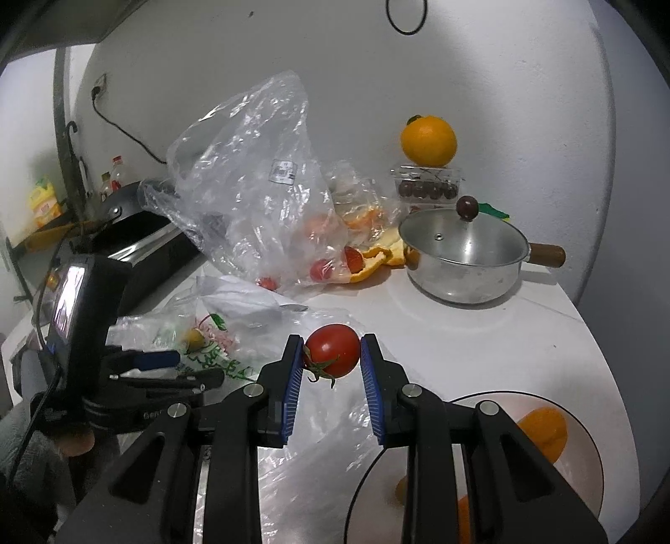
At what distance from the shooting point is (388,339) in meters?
0.24

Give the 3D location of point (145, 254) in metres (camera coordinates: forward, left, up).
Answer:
(0.309, 0.272, 0.028)

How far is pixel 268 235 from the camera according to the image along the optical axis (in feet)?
0.96

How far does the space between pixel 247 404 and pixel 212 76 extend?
2.274ft

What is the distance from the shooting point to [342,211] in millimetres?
372

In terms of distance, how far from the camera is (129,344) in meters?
0.23

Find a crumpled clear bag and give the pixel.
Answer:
(260, 197)

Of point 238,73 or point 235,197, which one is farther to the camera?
point 238,73

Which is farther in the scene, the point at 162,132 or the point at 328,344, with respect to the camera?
the point at 162,132

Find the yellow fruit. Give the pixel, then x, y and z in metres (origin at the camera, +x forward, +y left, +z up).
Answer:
(194, 338), at (0.241, 0.145, -0.069)

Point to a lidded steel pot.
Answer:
(465, 260)

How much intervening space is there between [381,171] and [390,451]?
50.4 cm

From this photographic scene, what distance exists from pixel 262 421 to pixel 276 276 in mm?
242

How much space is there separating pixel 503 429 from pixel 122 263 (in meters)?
0.19

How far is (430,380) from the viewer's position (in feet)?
0.64

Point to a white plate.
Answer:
(586, 444)

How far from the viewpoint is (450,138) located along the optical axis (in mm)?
337

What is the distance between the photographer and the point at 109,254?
1.006ft

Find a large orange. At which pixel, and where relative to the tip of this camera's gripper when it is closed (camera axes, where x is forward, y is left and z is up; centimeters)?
[428, 140], offset (21.4, -15.2, 24.4)

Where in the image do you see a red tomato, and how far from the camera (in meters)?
[334,350], 0.109 meters

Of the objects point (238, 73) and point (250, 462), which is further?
point (238, 73)

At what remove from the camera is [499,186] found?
454 mm

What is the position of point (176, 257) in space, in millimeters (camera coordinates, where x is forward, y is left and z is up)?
(397, 271, 29)
